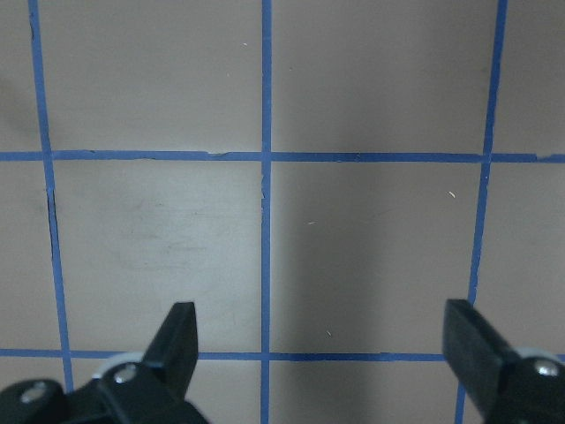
Prompt: The spot at pixel x=142, y=270 — depth?
Response: I'd estimate 47.0 cm.

Prompt: Check whether the distance from the camera to the spot at pixel x=88, y=124 is below 20 cm. (yes/no)
Response: no

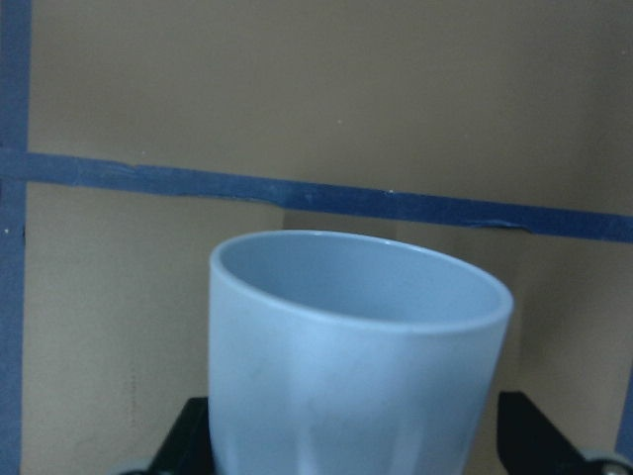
Prompt: The spot at pixel x=116, y=163 — depth?
Response: I'd estimate 15.6 cm.

Prompt: Check whether the distance from the camera to the spot at pixel x=384, y=161 is below 40 cm. (yes/no)
Response: yes

